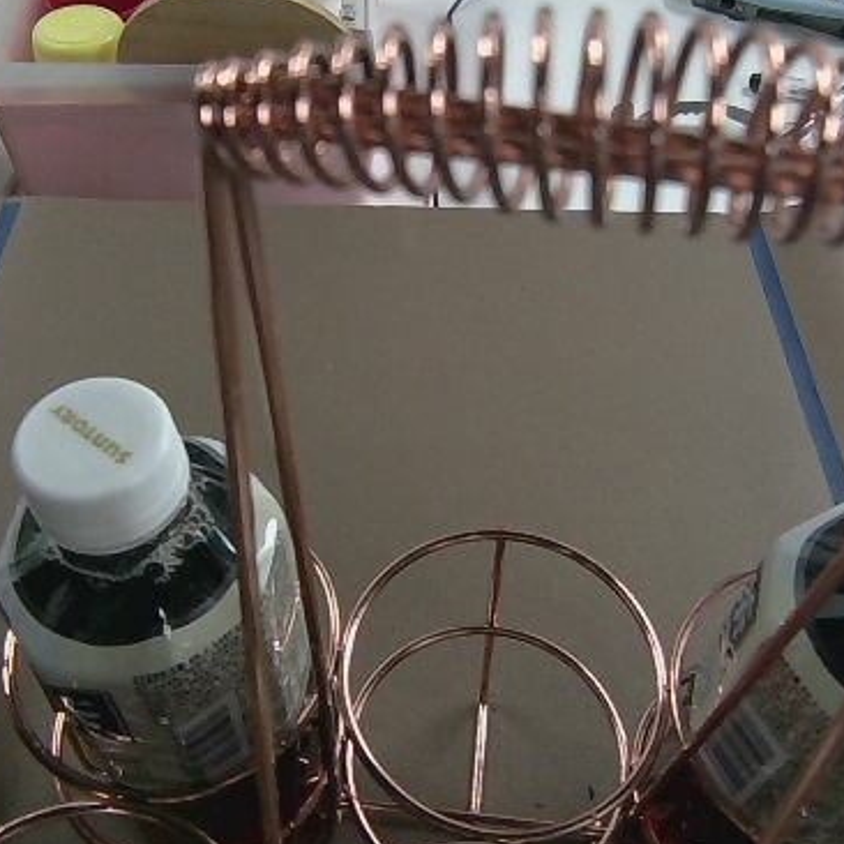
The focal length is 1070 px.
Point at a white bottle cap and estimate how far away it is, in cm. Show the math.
Location: (102, 466)
Endpoints: (62, 386), (139, 541)
Apparent span = √((139 - 62)² + (541 - 386)²) = 173 px
Real span ≈ 3.3 cm
Distance = focal length × real span / apparent span = 1070 × 3.3 / 173 = 20.4 cm
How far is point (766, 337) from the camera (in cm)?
52.8
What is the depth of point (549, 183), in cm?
10.4
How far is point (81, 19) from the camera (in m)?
0.671
